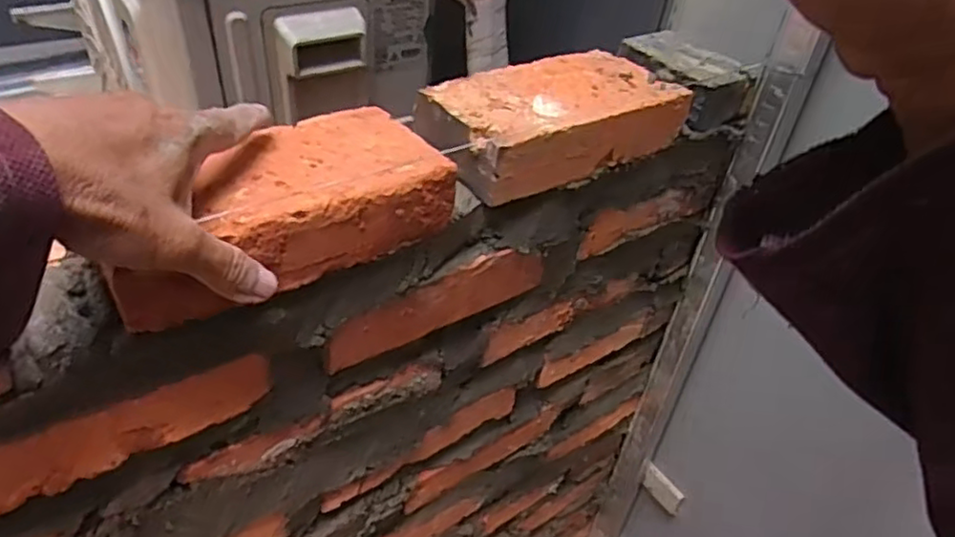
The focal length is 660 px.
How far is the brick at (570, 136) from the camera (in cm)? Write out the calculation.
Endpoints: (452, 159), (692, 92)
Physical span ≈ 18.4 cm
Span in pixels = √((692 − 452)² + (159 − 92)²) = 249 px
Distance from the camera = focal length × physical span / span in pixels = 660 × 18.4 / 249 = 48.8 cm
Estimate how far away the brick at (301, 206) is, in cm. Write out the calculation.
Endpoints: (105, 281), (445, 155)
Physical span ≈ 20.9 cm
Span in pixels = √((445 − 105)² + (281 − 155)²) = 363 px
Distance from the camera = focal length × physical span / span in pixels = 660 × 20.9 / 363 = 38.0 cm
